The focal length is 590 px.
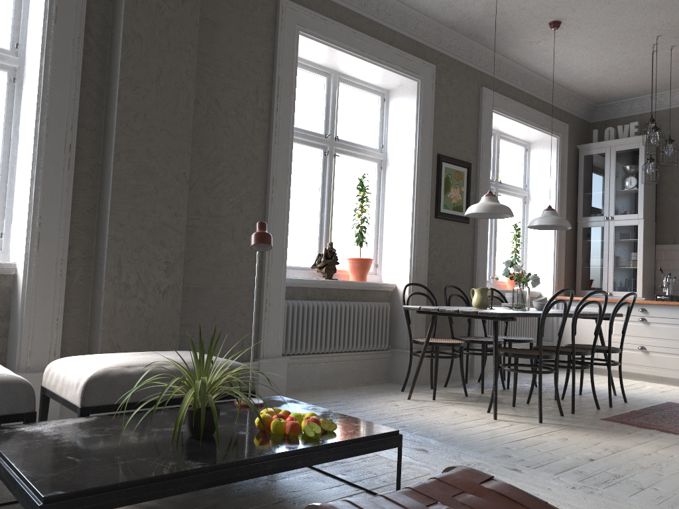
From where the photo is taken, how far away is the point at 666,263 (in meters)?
6.84

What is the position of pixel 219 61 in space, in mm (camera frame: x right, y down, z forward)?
(-1001, -1323, 4035)

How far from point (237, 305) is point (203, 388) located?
2.19 m

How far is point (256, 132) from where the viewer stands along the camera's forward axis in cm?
423

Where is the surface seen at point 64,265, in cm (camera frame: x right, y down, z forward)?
(-170, 6, 333)

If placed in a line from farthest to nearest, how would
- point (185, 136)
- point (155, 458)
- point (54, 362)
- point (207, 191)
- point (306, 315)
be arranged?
point (306, 315) → point (207, 191) → point (185, 136) → point (54, 362) → point (155, 458)

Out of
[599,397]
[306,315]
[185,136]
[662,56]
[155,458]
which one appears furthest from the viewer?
[662,56]

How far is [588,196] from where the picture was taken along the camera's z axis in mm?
7233

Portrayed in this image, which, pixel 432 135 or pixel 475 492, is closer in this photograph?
pixel 475 492

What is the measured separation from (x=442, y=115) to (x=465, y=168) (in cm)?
58

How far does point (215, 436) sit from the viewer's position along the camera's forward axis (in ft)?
6.96

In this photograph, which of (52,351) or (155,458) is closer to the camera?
(155,458)

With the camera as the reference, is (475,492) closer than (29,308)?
Yes

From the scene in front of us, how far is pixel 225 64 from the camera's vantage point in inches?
160

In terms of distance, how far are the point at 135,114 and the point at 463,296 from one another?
356 cm

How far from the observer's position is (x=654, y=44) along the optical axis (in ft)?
18.4

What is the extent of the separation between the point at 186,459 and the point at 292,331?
2.77m

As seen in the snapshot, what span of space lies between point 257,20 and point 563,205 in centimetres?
444

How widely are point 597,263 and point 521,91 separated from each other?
2263 mm

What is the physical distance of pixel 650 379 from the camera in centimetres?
616

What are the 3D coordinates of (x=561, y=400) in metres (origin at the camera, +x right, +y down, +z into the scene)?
(1.62, 1.20, 4.83)

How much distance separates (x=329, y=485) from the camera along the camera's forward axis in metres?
2.52

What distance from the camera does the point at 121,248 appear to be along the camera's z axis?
3.38m
